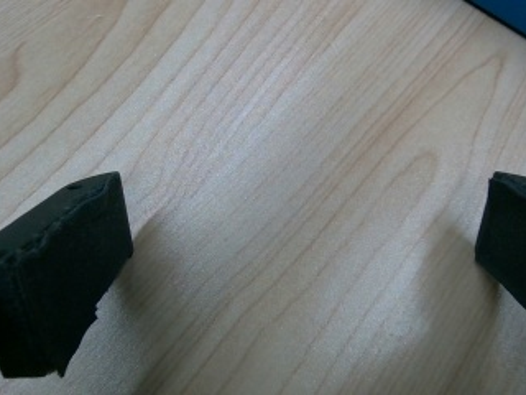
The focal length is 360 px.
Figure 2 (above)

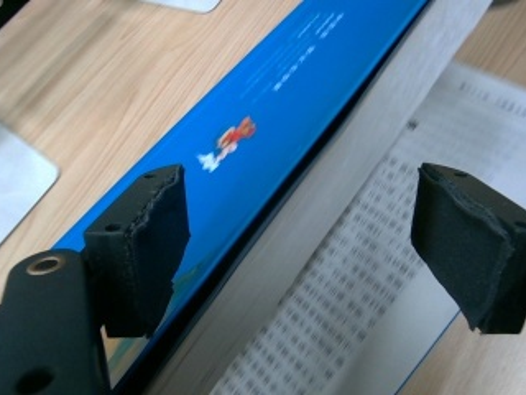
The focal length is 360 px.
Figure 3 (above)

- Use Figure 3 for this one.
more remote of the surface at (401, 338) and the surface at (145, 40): The surface at (145, 40).
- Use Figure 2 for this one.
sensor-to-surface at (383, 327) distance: 87 mm.
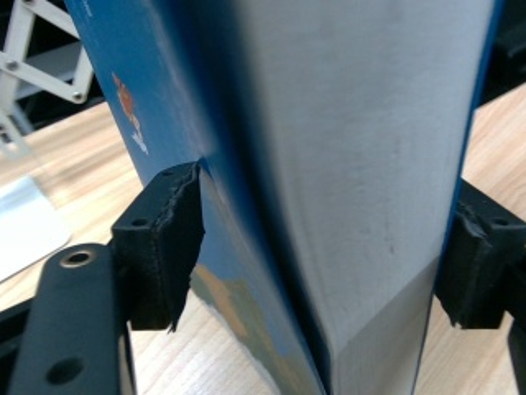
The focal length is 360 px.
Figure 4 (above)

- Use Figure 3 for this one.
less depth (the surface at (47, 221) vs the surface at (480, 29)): The surface at (480, 29).
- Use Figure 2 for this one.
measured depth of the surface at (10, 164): 109 mm.
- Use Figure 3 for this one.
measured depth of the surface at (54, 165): 271 mm.
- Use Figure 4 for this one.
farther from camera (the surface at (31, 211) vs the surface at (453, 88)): The surface at (31, 211).
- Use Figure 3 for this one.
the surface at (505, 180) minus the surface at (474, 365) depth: 26 mm.
